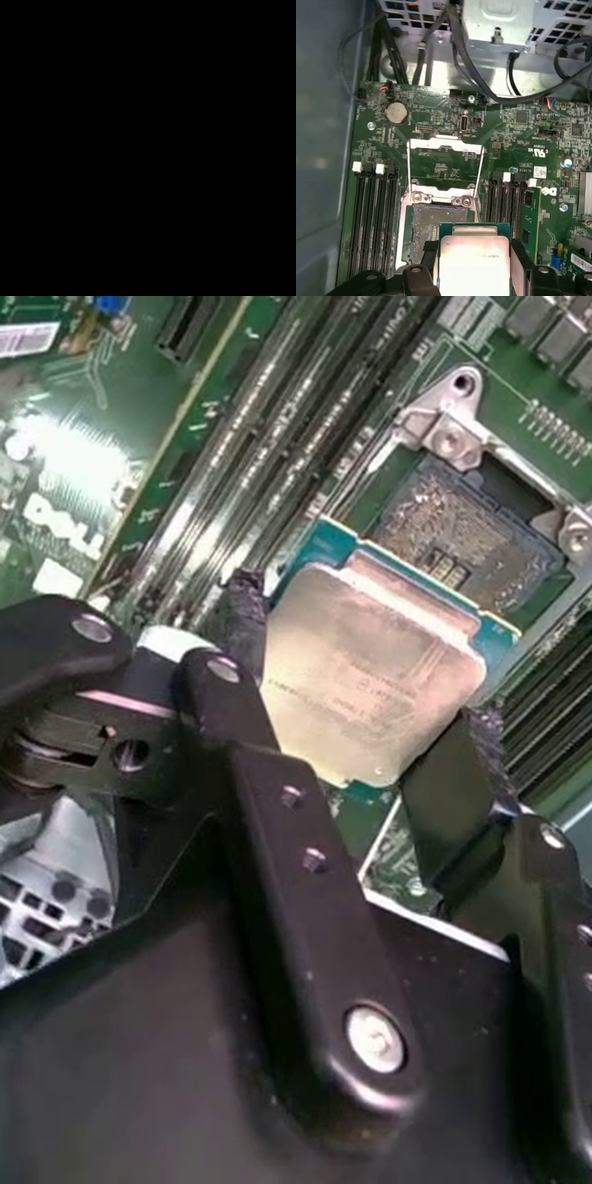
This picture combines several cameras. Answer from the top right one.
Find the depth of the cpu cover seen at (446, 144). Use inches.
9.4 in
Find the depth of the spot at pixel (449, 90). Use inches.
9.6 in
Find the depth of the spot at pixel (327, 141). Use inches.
7.8 in
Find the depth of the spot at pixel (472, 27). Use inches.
6.4 in
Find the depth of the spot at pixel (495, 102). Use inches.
9.6 in
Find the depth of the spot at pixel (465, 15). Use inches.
6.5 in
